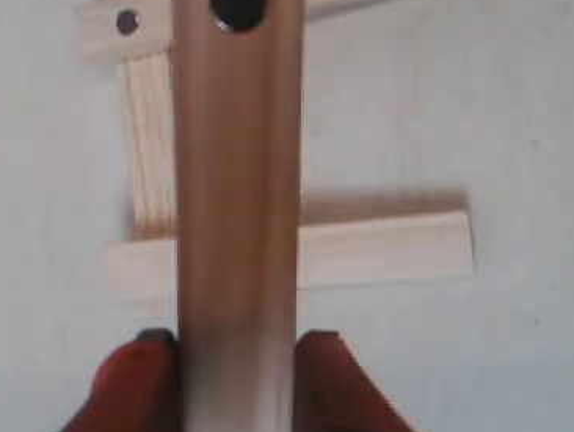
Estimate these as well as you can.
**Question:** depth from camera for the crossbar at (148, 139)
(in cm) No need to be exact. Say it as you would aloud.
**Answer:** twenty-four centimetres

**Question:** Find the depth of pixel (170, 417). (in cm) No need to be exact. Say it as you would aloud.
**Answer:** nine centimetres

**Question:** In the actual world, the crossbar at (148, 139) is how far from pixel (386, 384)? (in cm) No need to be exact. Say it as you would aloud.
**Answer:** ten centimetres

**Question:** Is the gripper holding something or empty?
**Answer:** Holding something

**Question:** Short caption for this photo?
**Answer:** Gripper holding a wooden strip over other wooden pieces

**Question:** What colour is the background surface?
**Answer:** Off-white

